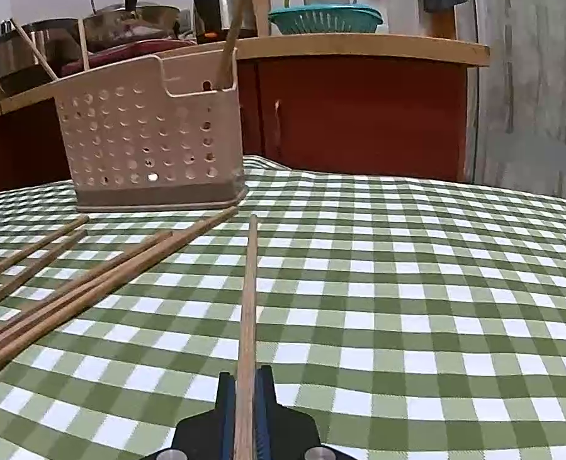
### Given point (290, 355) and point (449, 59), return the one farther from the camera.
point (449, 59)

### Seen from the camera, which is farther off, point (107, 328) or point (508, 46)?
point (508, 46)

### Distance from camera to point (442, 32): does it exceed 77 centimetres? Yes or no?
yes

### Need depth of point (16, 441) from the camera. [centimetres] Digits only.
10.9

